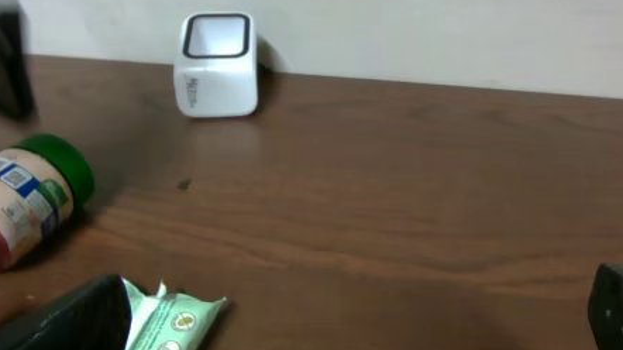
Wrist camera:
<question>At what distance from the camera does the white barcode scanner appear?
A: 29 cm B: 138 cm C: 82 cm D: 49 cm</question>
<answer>D</answer>
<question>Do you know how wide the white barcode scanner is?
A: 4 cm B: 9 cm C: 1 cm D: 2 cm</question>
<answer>B</answer>
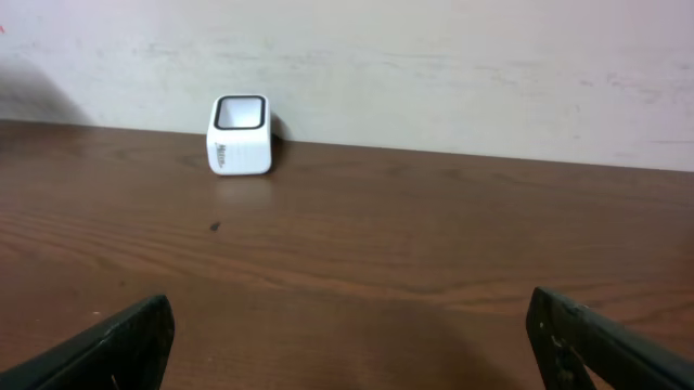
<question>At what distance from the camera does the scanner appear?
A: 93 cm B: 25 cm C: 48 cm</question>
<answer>C</answer>
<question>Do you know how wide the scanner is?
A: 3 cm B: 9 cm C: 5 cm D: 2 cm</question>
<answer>B</answer>
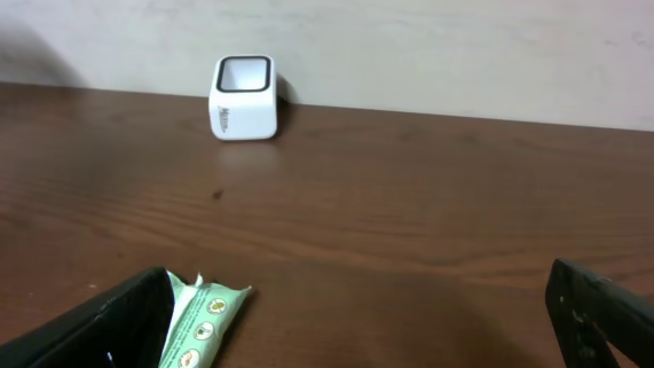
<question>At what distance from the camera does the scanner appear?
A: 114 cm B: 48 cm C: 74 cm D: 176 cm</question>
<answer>B</answer>
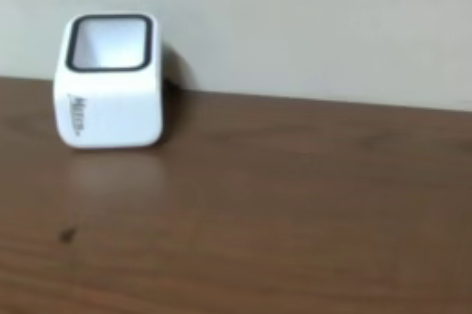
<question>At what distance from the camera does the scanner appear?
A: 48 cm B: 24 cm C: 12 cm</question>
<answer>A</answer>
